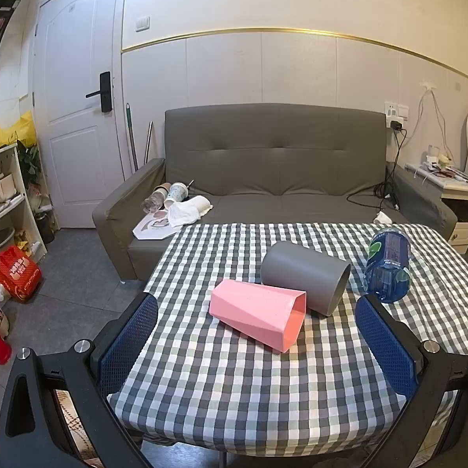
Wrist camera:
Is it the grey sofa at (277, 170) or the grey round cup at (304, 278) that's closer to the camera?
The nearer one is the grey round cup.
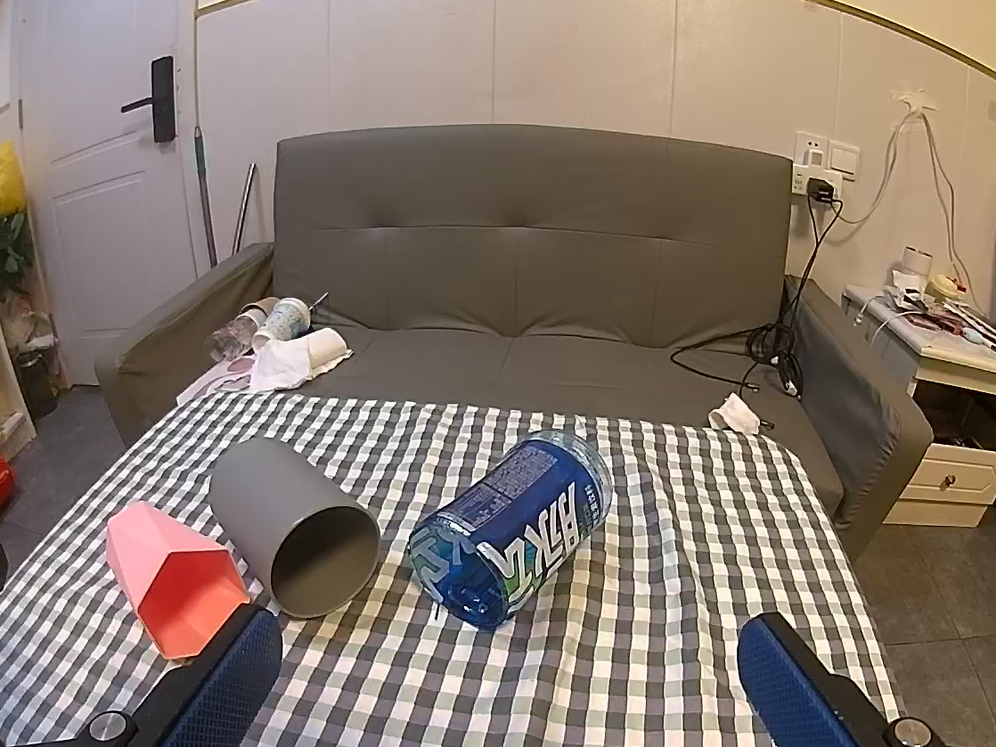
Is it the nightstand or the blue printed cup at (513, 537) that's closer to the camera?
The nearer one is the blue printed cup.
